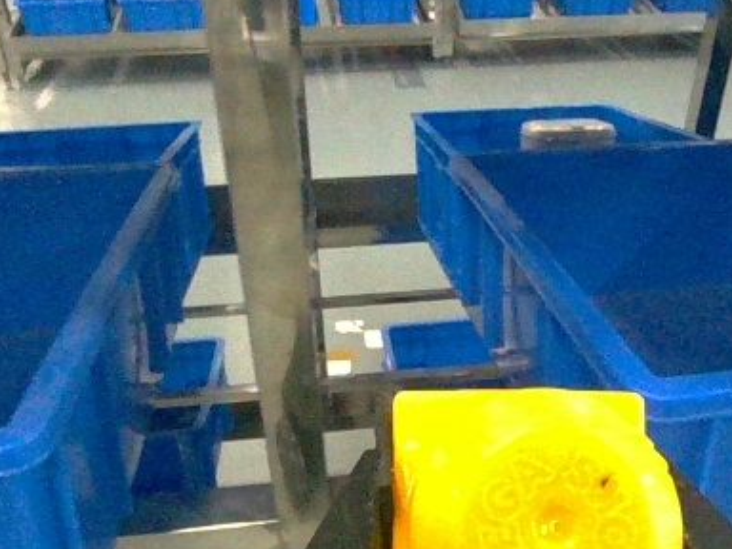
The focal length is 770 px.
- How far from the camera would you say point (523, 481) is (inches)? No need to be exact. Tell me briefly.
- Close to 3 inches.
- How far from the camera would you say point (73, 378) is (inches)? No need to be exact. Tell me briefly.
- Close to 16 inches.
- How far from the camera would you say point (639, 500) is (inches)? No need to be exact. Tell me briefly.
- Close to 3 inches.
